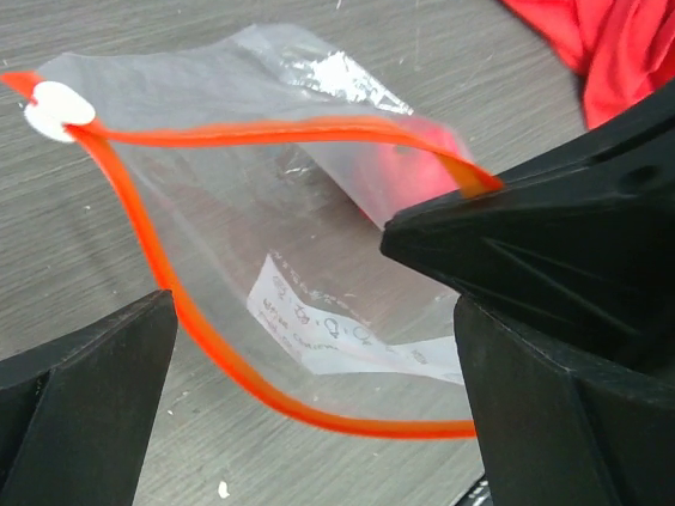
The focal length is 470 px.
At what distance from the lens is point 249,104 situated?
332mm

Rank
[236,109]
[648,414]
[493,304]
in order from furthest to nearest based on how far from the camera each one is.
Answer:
[236,109]
[493,304]
[648,414]

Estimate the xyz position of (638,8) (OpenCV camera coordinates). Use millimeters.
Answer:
(316, -257, 497)

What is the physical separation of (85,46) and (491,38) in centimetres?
38.0

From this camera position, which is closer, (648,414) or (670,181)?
(648,414)

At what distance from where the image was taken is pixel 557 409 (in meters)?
0.087

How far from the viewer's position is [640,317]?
0.423 feet

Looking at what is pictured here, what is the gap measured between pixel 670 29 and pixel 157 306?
1.911 ft

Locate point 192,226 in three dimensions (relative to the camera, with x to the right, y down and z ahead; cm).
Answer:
(-9.4, -1.7, 30.0)

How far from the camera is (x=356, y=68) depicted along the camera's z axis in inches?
15.12

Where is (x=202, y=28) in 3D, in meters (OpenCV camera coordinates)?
(-0.097, -0.161, 0.330)

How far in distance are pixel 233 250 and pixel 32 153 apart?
0.428 feet

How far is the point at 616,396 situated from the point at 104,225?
27.6cm

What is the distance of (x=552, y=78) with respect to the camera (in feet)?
1.692

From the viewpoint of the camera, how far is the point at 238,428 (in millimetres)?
290

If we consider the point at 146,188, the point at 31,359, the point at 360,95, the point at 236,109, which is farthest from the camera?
the point at 360,95

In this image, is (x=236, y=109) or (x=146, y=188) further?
(x=236, y=109)

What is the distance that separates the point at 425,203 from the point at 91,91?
238 mm

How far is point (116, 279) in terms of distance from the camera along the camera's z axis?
273 mm

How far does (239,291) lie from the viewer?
307 mm

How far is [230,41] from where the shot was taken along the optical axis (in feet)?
1.109

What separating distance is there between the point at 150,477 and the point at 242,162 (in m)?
0.206

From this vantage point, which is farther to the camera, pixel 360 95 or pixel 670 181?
pixel 360 95
